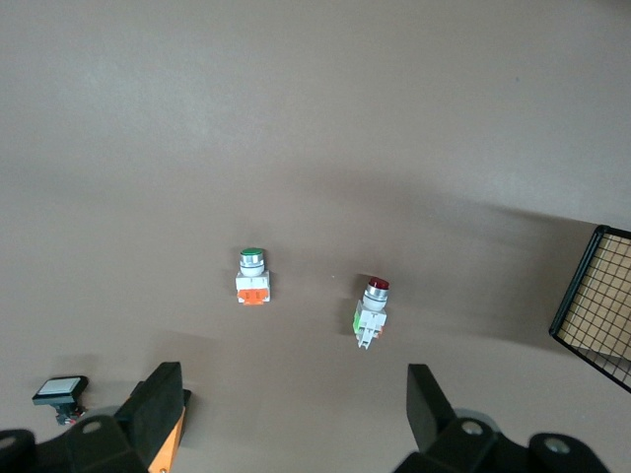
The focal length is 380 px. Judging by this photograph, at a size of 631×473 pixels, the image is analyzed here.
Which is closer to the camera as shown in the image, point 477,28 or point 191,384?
point 477,28

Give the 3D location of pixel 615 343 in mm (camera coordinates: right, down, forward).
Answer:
(332, 115, 424)

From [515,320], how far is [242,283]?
36.2 centimetres

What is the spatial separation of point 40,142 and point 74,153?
0.037m

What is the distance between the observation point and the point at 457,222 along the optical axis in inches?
18.55

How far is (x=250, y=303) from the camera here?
0.452 metres

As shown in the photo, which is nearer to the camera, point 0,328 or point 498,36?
point 498,36

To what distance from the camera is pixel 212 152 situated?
436mm

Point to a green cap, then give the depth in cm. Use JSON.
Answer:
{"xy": [252, 276], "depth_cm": 44.6}

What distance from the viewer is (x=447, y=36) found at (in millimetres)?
420

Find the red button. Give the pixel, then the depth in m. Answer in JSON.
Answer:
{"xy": [373, 310], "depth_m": 0.458}

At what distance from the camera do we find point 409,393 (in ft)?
0.488

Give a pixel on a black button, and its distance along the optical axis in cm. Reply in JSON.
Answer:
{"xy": [60, 391], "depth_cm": 47.0}

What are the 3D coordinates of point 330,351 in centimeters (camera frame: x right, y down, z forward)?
(1.6, 14.6, 50.5)

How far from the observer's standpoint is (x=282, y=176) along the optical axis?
0.447m

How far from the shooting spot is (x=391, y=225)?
1.535ft

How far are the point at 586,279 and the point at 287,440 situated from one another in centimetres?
45.4

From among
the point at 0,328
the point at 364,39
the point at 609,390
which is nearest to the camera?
the point at 364,39

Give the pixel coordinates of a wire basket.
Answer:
(601, 306)

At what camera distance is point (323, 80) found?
1.391ft

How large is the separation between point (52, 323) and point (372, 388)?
42.1cm
